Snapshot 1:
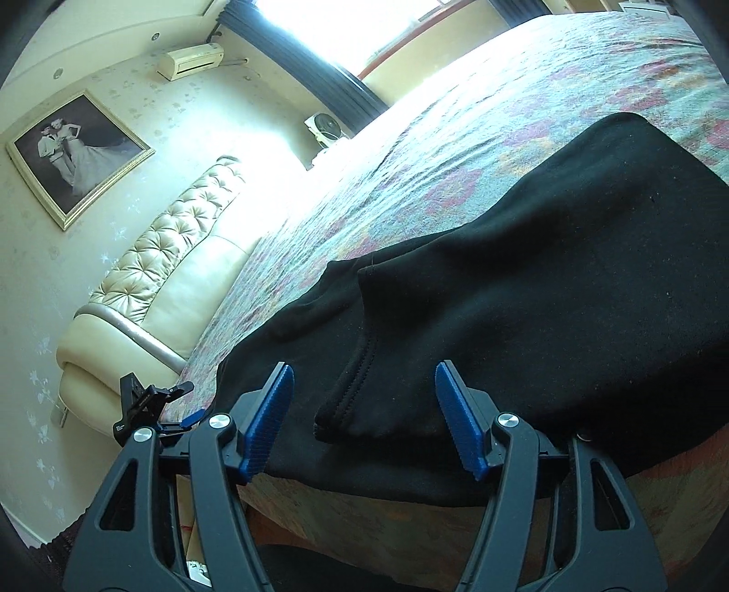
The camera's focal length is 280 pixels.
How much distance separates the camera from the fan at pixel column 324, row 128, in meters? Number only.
2.43

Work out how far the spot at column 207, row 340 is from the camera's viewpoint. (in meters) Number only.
0.90

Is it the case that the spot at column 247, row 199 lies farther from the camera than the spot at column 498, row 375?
yep

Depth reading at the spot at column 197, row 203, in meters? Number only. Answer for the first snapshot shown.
1.29

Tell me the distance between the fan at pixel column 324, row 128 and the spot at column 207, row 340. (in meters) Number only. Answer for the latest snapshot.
2.42

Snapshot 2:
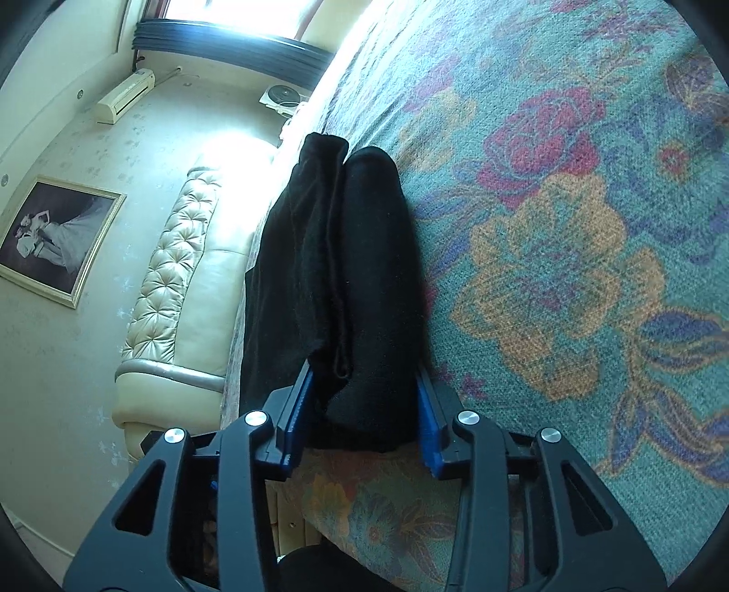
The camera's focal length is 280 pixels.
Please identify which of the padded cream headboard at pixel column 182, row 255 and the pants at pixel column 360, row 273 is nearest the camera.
pants

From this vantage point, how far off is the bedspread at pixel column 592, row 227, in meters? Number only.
0.06

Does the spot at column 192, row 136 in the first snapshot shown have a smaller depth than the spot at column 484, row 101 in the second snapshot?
nope

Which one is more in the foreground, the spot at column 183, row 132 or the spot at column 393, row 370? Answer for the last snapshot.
spot at column 393, row 370

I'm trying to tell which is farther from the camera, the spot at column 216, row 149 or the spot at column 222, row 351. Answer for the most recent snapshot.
spot at column 216, row 149

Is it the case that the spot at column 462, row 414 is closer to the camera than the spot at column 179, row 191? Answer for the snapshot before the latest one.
yep

